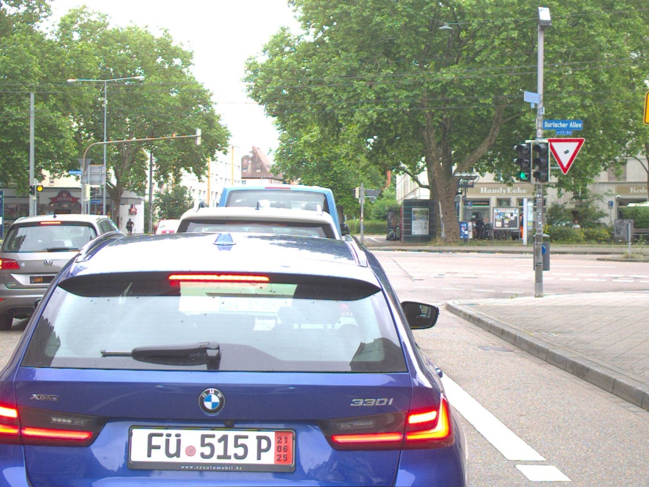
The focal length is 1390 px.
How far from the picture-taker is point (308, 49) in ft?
246

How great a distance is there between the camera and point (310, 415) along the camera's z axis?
169 inches

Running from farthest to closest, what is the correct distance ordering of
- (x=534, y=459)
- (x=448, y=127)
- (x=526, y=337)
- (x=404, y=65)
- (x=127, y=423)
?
(x=448, y=127) > (x=404, y=65) > (x=526, y=337) > (x=534, y=459) > (x=127, y=423)

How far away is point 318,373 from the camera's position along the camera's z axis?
14.7 ft

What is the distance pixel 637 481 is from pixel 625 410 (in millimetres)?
3398

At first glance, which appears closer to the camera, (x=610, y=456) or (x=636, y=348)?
(x=610, y=456)

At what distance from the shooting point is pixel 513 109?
2945 inches

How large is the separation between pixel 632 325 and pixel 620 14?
5196 centimetres

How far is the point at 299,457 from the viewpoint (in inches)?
172

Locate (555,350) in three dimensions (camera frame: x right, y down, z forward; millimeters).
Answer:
(2643, 1210, 15940)

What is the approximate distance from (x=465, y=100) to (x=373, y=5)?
6.60 m

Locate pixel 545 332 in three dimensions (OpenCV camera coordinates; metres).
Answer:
(2.87, 1.16, 18.14)

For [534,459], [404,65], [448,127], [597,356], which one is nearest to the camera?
[534,459]

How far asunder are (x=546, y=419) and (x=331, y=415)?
7.02 meters

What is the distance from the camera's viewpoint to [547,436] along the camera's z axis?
33.1ft

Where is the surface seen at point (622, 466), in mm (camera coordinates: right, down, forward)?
(1889, 1401, 8843)

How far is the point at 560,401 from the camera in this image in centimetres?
1211

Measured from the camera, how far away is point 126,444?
4.36 m

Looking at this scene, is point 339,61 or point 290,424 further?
point 339,61

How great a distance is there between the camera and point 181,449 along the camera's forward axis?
14.2ft

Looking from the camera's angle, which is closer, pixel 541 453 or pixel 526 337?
pixel 541 453

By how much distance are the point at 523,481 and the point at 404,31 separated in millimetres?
61198

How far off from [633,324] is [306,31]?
58.1 meters
